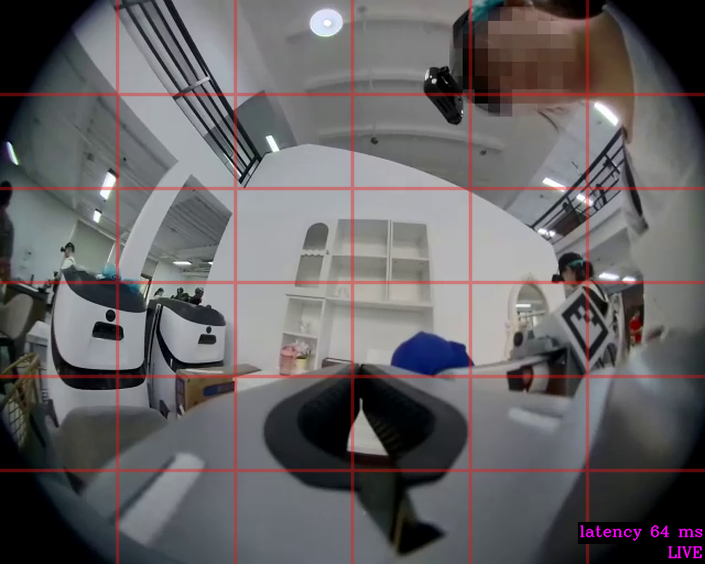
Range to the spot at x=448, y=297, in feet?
4.0

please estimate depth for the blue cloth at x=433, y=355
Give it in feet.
0.5

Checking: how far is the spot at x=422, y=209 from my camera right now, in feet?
5.0

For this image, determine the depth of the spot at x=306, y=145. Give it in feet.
7.1

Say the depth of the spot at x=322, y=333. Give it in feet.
3.4

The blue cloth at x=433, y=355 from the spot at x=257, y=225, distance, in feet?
6.9

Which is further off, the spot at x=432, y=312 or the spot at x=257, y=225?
spot at x=257, y=225

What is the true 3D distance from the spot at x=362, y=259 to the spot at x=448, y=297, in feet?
2.5

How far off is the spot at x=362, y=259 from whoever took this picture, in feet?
3.9

